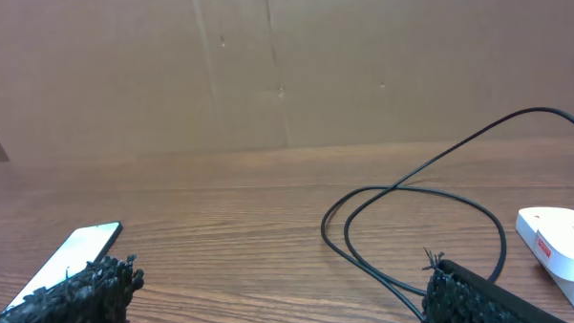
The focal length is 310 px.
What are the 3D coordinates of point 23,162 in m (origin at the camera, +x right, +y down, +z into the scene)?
(-0.723, 0.004, 0.833)

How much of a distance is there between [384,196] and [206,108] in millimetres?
406

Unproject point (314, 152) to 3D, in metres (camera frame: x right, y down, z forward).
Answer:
(0.053, -0.018, 0.602)

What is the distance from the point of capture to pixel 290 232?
0.397m

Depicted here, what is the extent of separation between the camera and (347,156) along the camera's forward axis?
56.8cm

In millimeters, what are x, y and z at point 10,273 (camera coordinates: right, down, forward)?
(-369, 150, 406)

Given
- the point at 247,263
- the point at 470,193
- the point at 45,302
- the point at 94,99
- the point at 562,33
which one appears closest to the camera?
the point at 45,302

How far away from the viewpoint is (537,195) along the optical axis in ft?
1.279

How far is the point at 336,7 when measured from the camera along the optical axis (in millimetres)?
520

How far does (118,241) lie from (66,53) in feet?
1.581

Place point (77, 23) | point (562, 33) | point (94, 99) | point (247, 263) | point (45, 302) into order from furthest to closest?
point (94, 99)
point (77, 23)
point (562, 33)
point (247, 263)
point (45, 302)

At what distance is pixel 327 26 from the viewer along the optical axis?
536 millimetres

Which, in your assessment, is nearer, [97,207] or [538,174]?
[538,174]

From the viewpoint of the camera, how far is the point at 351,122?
23.58 inches

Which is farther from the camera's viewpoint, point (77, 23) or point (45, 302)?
point (77, 23)

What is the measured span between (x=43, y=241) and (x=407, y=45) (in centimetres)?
66.1

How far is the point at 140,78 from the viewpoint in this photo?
65.3 cm

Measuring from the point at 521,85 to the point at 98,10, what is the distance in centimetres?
79.0

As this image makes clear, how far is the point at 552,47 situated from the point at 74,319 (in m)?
0.653

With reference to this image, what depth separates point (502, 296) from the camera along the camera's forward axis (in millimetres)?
69

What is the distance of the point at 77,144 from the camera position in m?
0.770

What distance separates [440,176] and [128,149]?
0.675 metres

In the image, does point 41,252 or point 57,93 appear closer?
point 41,252
